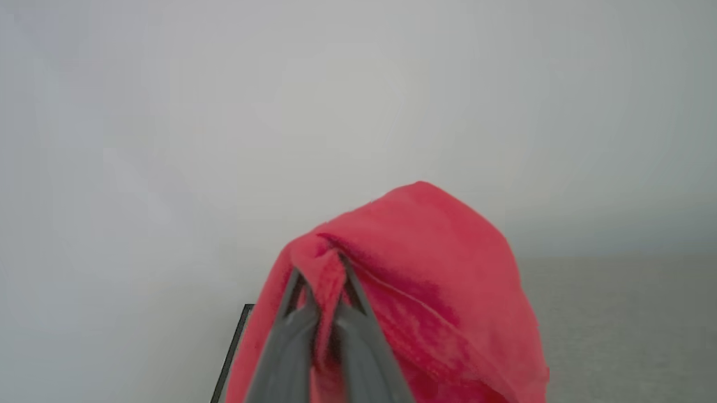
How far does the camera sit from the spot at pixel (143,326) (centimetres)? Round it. 56 cm
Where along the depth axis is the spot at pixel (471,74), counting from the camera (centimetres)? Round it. 40 cm
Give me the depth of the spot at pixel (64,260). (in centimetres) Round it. 44 cm
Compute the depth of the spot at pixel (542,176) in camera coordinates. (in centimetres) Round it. 49 cm
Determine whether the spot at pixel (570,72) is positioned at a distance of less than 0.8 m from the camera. Yes
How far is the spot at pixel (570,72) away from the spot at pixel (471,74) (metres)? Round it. 0.10 m
